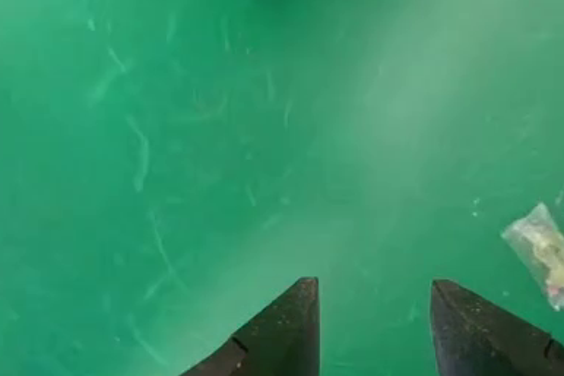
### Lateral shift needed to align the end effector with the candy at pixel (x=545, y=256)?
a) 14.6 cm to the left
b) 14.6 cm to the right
b) 14.6 cm to the right

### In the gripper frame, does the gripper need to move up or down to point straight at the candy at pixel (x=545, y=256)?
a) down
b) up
a) down

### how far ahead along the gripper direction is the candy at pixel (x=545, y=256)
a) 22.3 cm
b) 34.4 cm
a) 22.3 cm

